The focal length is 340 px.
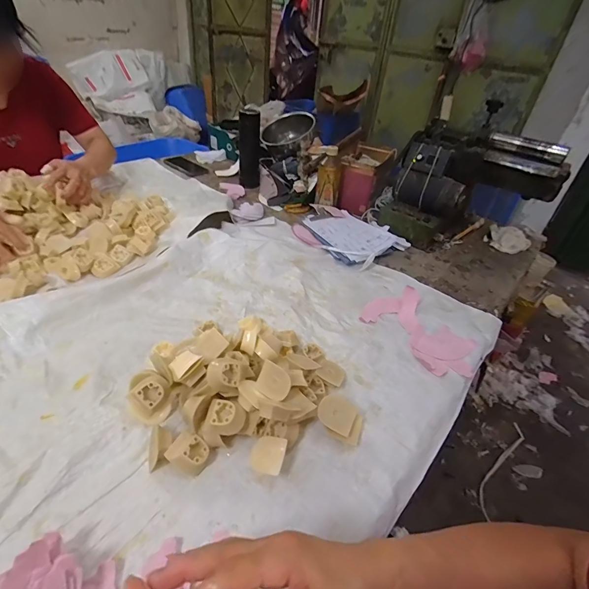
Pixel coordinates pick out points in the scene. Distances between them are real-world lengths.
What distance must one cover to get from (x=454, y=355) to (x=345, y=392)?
0.214m

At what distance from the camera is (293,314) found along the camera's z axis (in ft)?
2.072

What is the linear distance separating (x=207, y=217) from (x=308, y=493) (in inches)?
25.29

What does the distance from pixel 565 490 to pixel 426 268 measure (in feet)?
3.131

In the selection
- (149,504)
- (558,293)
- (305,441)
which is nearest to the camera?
(149,504)

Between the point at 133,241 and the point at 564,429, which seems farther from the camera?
the point at 564,429

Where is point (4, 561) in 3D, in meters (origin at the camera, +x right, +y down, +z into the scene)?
(-0.287, 0.265, 0.337)

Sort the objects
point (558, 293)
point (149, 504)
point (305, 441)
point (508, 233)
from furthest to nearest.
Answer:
point (558, 293) → point (508, 233) → point (305, 441) → point (149, 504)

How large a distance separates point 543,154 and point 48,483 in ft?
3.454

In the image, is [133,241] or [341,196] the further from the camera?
[341,196]

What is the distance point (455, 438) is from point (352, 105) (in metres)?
2.131

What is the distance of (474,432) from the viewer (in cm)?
124.4

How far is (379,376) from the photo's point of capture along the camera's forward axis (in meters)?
0.551

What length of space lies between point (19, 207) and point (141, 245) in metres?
0.283

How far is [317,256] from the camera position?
80.3 centimetres

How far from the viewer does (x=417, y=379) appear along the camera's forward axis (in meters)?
0.547

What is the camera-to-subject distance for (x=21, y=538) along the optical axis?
0.352 metres

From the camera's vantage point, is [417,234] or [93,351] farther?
[417,234]

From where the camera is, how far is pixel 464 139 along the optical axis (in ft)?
2.710

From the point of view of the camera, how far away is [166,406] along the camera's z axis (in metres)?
0.465

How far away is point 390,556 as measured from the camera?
9.89 inches

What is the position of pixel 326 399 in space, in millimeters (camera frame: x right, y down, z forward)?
(42, 140, 454)

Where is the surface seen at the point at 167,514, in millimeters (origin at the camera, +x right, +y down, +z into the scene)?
(-142, 246, 379)
